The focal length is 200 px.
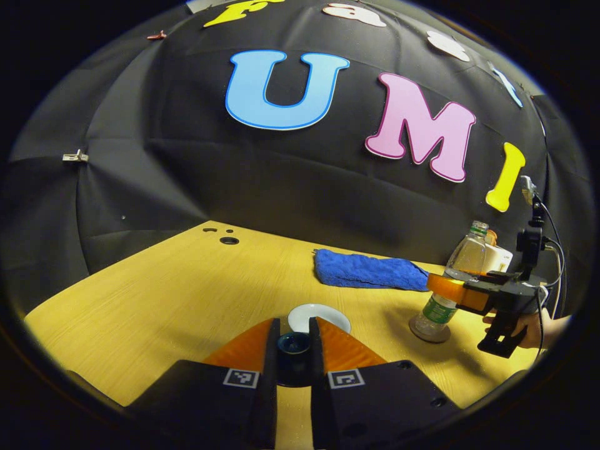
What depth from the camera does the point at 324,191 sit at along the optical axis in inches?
22.60

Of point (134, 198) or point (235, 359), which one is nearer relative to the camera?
point (235, 359)

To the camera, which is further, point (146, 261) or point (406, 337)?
point (146, 261)

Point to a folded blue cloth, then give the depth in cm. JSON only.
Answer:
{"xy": [367, 270], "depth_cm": 47.7}

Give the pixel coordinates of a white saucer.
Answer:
(319, 316)

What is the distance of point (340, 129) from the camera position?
483 mm

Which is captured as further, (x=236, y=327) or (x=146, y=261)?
(x=146, y=261)

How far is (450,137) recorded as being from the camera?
430 millimetres

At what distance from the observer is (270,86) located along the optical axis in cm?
43.0

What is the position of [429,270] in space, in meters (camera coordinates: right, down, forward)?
(0.446, 0.174, 0.579)

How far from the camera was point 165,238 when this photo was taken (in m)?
0.639

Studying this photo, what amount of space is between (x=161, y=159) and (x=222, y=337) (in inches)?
25.61

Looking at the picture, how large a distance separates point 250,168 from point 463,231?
776 mm

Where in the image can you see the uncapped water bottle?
(469, 254)

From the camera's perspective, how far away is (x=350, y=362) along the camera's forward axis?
0.244 feet

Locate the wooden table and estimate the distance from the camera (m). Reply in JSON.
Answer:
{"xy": [172, 294], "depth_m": 0.264}

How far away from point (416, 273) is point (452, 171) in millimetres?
372

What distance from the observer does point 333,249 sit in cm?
64.4

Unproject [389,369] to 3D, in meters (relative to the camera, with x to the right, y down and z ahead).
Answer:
(0.040, 0.072, 0.060)

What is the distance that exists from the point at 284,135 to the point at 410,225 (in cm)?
49.4

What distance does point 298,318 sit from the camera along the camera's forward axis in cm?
23.2

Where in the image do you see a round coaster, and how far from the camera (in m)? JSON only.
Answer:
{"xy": [439, 339], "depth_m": 0.229}

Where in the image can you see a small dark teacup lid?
(294, 347)
